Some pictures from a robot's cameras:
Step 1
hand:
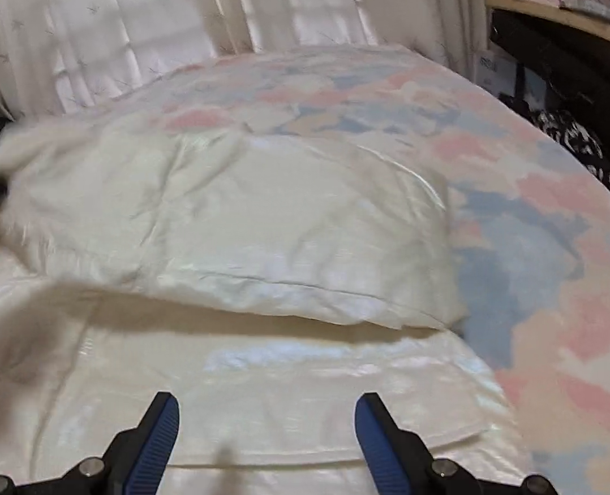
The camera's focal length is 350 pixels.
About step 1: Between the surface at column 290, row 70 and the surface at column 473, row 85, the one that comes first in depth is the surface at column 473, row 85.
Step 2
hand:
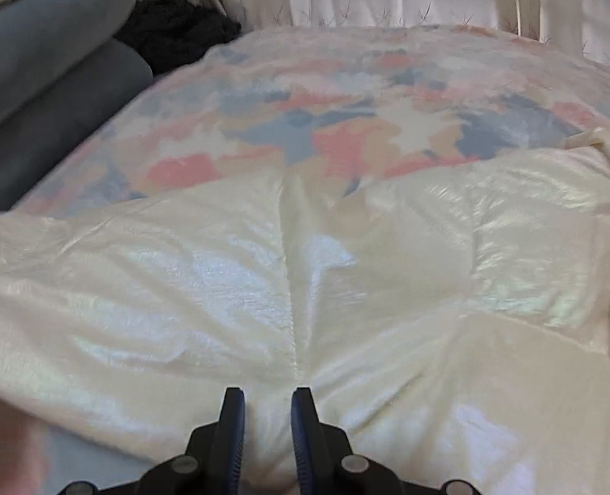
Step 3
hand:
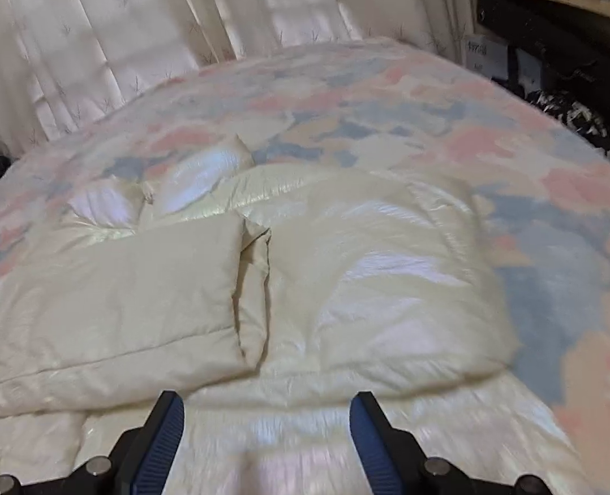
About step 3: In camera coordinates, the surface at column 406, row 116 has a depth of 47.4 centimeters.
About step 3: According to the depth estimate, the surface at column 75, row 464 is 15.4 centimeters from the camera.
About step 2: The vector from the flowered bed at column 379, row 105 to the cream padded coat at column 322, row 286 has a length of 33.6 centimeters.
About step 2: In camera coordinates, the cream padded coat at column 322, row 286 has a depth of 15.5 centimeters.
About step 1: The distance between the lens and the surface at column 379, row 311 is 19.4 centimeters.
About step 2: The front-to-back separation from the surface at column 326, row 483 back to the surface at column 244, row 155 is 31.0 centimeters.
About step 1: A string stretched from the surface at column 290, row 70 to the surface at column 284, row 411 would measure 84.5 centimeters.
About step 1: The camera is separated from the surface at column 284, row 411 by 16.6 centimeters.
